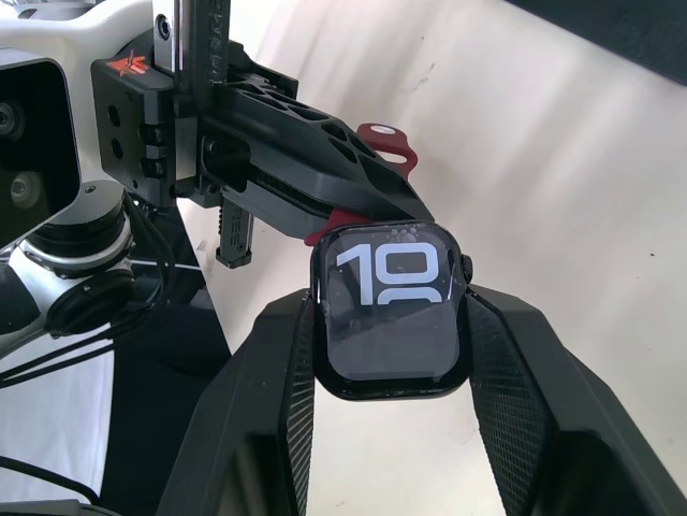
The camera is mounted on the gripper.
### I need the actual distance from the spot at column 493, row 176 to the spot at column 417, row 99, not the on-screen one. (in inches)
2.5 in

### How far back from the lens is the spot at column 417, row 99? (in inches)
7.9 in

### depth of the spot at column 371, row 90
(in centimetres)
22.7 cm

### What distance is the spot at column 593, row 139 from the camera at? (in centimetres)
13.6 cm

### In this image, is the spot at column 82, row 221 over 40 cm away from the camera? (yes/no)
no

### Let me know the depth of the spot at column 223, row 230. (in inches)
6.5 in

